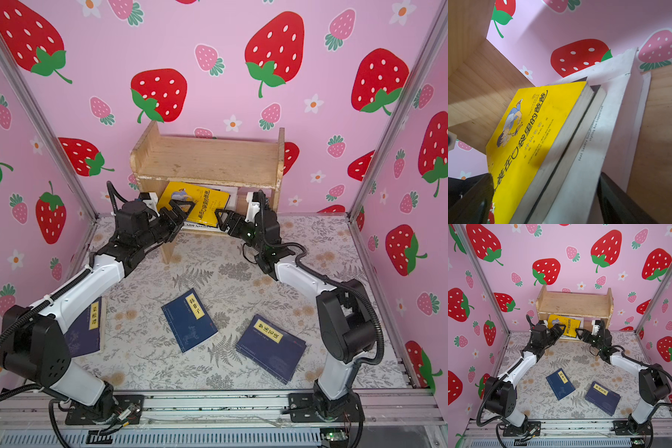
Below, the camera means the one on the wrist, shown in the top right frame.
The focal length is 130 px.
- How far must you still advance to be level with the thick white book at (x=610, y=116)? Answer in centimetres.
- To be level with the thick white book at (x=610, y=116), the gripper must still advance 3.3 centimetres.
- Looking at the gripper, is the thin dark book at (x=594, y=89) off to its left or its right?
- From the hand's current position, the thin dark book at (x=594, y=89) is to the right.
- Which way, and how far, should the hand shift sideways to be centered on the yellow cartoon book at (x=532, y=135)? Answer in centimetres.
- The left/right displacement of the yellow cartoon book at (x=532, y=135) relative to the tool tip is 1.3 centimetres left.
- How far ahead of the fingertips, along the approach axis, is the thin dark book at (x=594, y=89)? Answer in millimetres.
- The forward offset of the thin dark book at (x=594, y=89) from the gripper's fingertips along the tool axis is 63 millimetres.
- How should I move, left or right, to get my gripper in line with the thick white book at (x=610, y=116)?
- To bring the tool in line with the thick white book at (x=610, y=116), nudge it right.
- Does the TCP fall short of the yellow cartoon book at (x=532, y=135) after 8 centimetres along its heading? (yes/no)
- no
